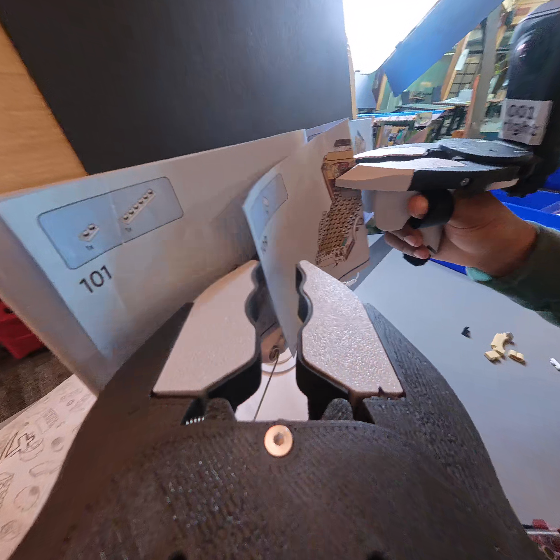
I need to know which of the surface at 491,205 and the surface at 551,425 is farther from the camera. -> surface at 551,425
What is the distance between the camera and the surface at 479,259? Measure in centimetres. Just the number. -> 22.7
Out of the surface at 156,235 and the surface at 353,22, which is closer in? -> surface at 156,235
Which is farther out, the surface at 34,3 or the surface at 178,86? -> surface at 178,86
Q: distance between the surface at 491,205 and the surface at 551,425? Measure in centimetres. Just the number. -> 29.1
